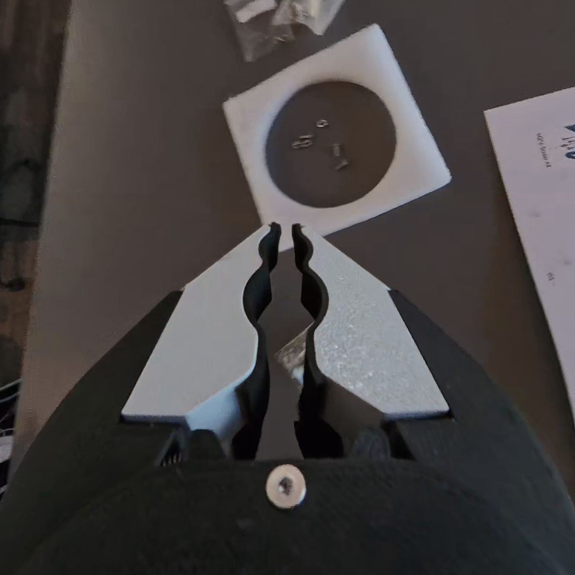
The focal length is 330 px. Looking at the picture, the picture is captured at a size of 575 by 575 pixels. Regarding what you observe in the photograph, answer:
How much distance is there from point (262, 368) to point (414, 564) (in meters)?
0.04

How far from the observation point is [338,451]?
21.3cm

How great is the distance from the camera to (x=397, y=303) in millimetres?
91

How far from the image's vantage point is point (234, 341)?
82mm

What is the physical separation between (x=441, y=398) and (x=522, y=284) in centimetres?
15.8

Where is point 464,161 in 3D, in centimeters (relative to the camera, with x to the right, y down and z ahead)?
(10.9, -7.9, 19.5)

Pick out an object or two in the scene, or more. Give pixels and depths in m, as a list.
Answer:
- white foam square (400, 101): 0.194 m
- illustrated instruction sheet (536, 246): 0.181 m

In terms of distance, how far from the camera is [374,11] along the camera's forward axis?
0.691 ft

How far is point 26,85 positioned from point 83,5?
7.044 ft

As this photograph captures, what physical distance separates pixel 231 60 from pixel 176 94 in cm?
5.2

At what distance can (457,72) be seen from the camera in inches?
7.73

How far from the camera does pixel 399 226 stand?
8.07 inches

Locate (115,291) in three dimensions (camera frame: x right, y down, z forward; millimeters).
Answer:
(-135, 1, 263)

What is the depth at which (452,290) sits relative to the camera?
196mm

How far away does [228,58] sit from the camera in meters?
0.24
